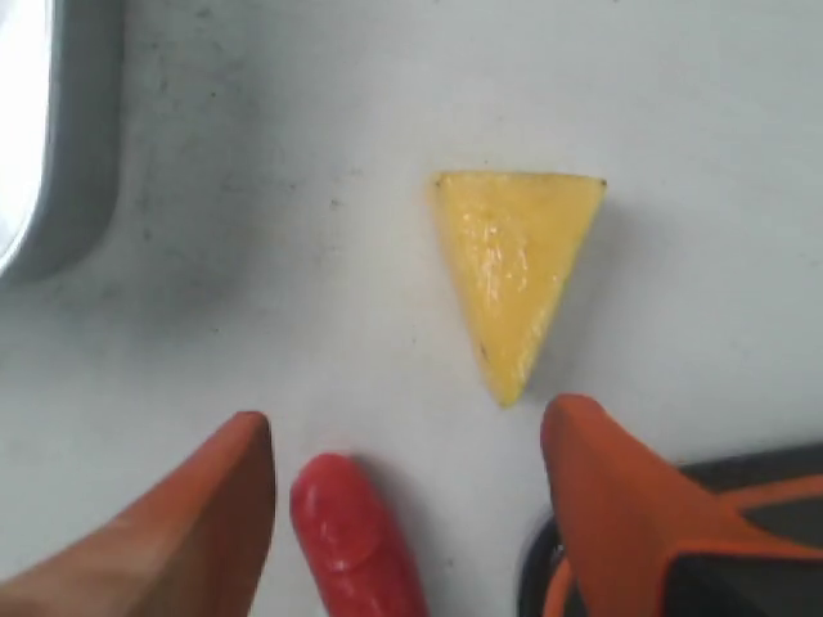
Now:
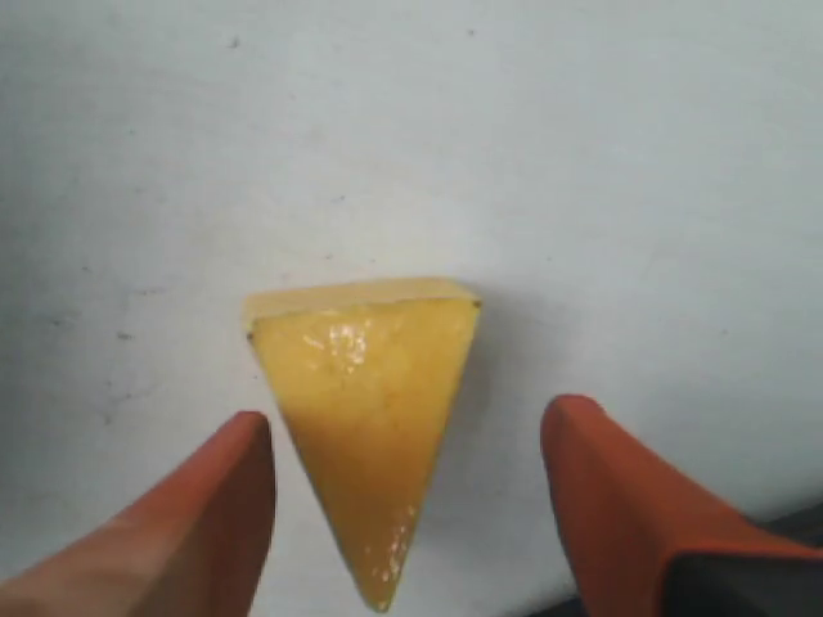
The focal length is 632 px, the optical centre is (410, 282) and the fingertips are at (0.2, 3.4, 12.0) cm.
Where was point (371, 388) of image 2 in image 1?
[518, 235]
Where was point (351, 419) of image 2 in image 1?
[502, 256]
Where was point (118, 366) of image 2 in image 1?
[329, 225]
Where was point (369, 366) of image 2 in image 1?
[519, 219]
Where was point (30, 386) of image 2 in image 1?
[268, 229]
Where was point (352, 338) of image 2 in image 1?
[509, 197]
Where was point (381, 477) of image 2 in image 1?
[518, 301]
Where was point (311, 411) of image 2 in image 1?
[474, 245]
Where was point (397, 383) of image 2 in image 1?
[538, 235]
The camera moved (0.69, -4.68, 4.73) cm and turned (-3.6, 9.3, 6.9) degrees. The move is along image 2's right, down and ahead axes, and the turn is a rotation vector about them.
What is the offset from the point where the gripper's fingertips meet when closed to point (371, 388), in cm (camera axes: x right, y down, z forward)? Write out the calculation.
Same point in image 1: (518, 235)
Lens distortion: small
Without the rotation = (518, 235) rotated by (3.6, -9.3, -6.9) degrees = (406, 189)
Disparity in y = 189 - 388 = -199 px
Pixels from centre = 189 - 282 = -93 px
Depth = (focal length × move down - pixels from centre × move ahead) / disparity = (632 × (-4.68) - (-93) × 4.73) / (-199) = (-2957.76 - (-439.89)) / (-199) = -2517.87 / (-199) = 12.7 cm
Right of the camera = (x - centre x) × depth / focal length = (371 - 410) × 12.7 / 632 = -0.8 cm
Down from the camera = (y - centre y) × depth / focal length = (388 - 282) × 12.7 / 632 = 2.1 cm
Offset = (right, down, depth) - fingertips = (-0.8, 2.1, 12.7) - (0.2, 3.4, 12.0) = (-1.0, -1.3, 0.7) cm
Between the fingers? maybe
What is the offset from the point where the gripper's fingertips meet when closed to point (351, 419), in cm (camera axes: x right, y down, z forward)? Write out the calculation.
Same point in image 1: (502, 256)
Lens distortion: small
Without the rotation = (502, 256) rotated by (3.6, -9.3, -6.9) degrees = (393, 212)
Disparity in y = 212 - 419 = -207 px
Pixels from centre = 212 - 282 = -70 px
Depth = (focal length × move down - pixels from centre × move ahead) / disparity = (632 × (-4.68) - (-70) × 4.73) / (-207) = (-2957.76 - (-331.1)) / (-207) = -2626.66 / (-207) = 12.7 cm
Right of the camera = (x - centre x) × depth / focal length = (351 - 410) × 12.7 / 632 = -1.2 cm
Down from the camera = (y - centre y) × depth / focal length = (419 - 282) × 12.7 / 632 = 2.8 cm
Offset = (right, down, depth) - fingertips = (-1.2, 2.8, 12.7) - (0.2, 3.4, 12.0) = (-1.4, -0.6, 0.7) cm
Between the fingers? maybe
